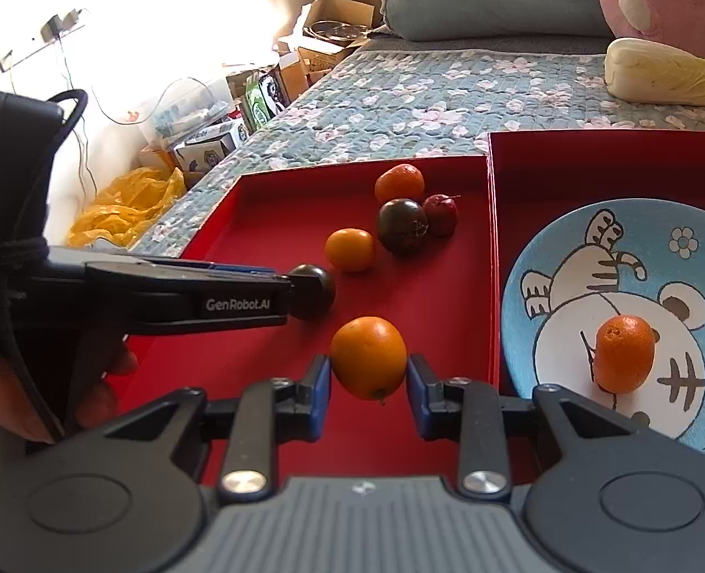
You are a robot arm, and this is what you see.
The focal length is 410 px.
**Question:** What distance separates the plate near (691, 267) from the camera?
a) 0.20 metres
b) 0.40 metres
c) 0.10 metres
**Answer:** a

**Question:** What's the depth of pixel (126, 55) in this frame?
a) 1.11 metres
b) 2.13 metres
**Answer:** a

**Question:** Give me the depth of pixel (165, 414).
a) 0.37 metres
b) 0.17 metres
c) 0.81 metres
d) 0.08 metres
**Answer:** d

